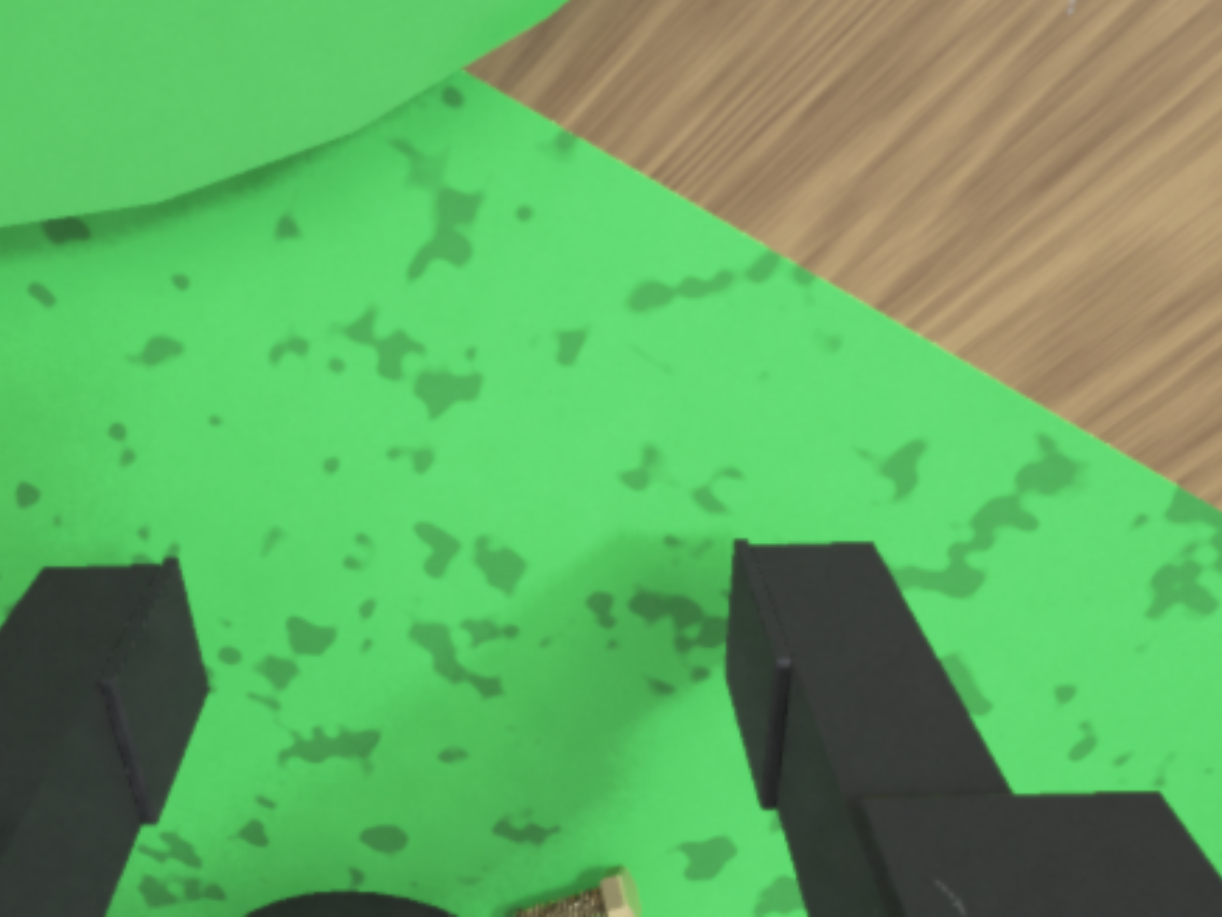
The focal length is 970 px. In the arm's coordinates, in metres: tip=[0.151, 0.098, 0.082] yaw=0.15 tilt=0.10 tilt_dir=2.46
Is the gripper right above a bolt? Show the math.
Bolt: at (595, 901)
Going straight down, the gripper lands at: (475, 539)
Gap right in the image ≈ 0.017 m
Gap up in the image ≈ -0.063 m
Image right, in the arm's axes = (cos(yaw), sin(yaw)) = (cos(0.15), sin(0.15)) = (0.989, 0.149)
Image up, in the arm's axes = (-sin(yaw), cos(yaw)) = (-0.149, 0.989)
Move = gap right · image right + gap up · image up = 0.017 · (0.989, 0.149) + (-0.063) · (-0.149, 0.989) = (0.026, -0.060) m
Target = tip + move = (0.151, 0.098) + (0.026, -0.060) = (0.177, 0.038) m
Length of the move = √(0.026² + (-0.060)²) = 0.065 m
Lined up (within 0.02 m)? 0.065 ≥ 0.02, so no
